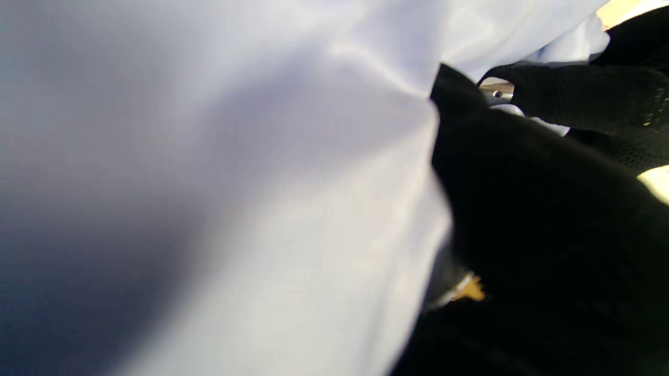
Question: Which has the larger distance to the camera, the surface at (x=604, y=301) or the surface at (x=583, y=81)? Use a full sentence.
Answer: Comparing the surface at (x=583, y=81) and the surface at (x=604, y=301), the more distant object is the surface at (x=583, y=81).

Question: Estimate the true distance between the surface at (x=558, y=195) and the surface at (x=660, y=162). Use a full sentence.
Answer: The segment joining the surface at (x=558, y=195) and the surface at (x=660, y=162) has a length of 12.0 centimetres.

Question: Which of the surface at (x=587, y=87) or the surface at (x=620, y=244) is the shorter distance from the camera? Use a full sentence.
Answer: The surface at (x=587, y=87) and the surface at (x=620, y=244) differ in depth, and the closer of them is the surface at (x=620, y=244).

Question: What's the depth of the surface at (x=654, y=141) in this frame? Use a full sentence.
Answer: The camera depth at the surface at (x=654, y=141) is 11.6 centimetres.

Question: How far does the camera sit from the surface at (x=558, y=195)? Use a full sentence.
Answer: From where the picture was taken, the surface at (x=558, y=195) is about 5.7 centimetres away.

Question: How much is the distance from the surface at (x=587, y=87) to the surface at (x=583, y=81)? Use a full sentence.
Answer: The surface at (x=583, y=81) lies at a distance from the surface at (x=587, y=87) of about 0.3 centimetres.

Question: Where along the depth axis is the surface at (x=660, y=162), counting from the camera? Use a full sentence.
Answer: The depth of the surface at (x=660, y=162) is 12.3 centimetres.

